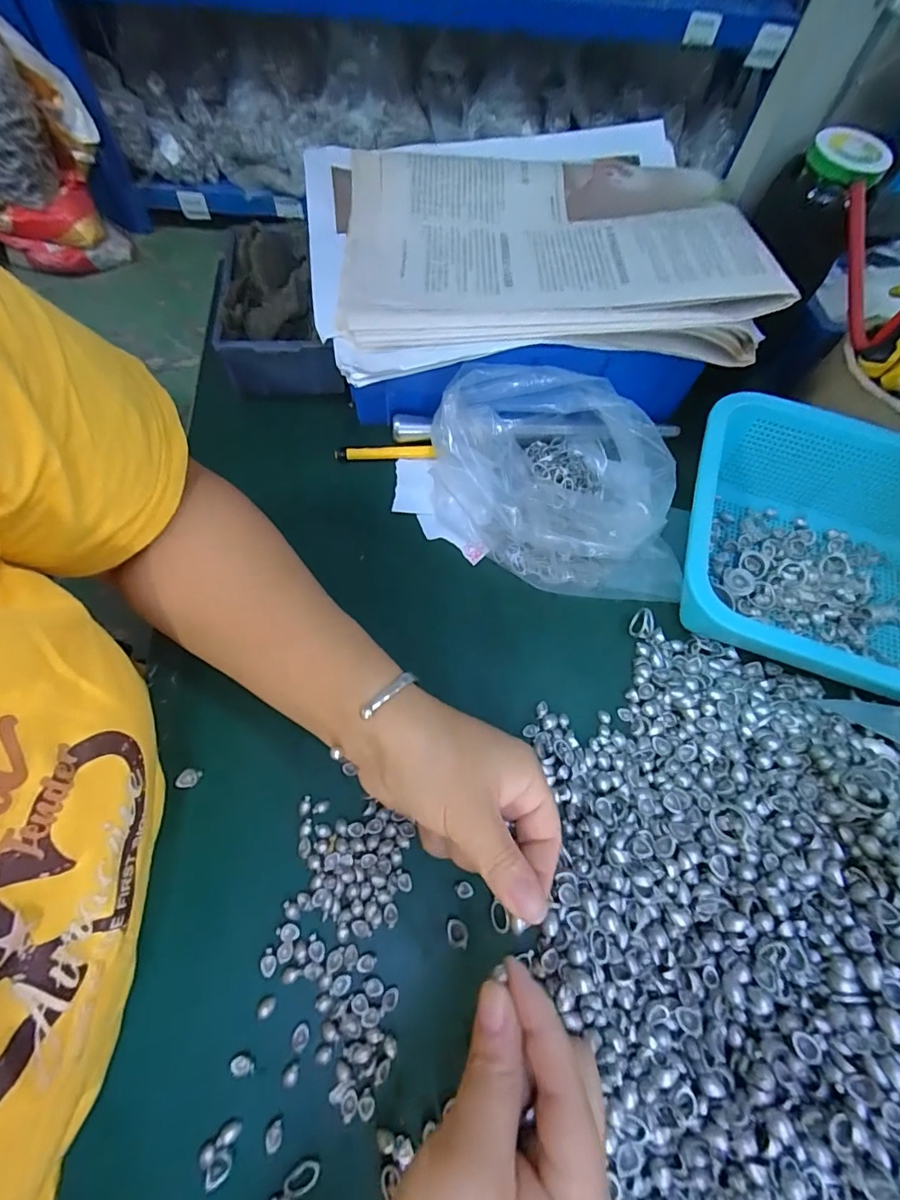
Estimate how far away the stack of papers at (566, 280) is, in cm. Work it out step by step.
Edge pixels: (313, 317), (797, 289)
True span ~ 35.2 cm
Apparent span = sqrt((797 - 313)**2 + (317 - 289)**2) = 485 px
Focal length ~ 500 px
Depth = focal length * true span / apparent span = 500 * 35.2 / 485 = 36.3 cm
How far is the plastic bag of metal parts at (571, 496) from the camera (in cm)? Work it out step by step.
Edge pixels: (433, 479), (676, 479)
True span ~ 17.3 cm
Apparent span = 676 - 433 = 243 px
Depth = focal length * true span / apparent span = 500 * 17.3 / 243 = 35.6 cm
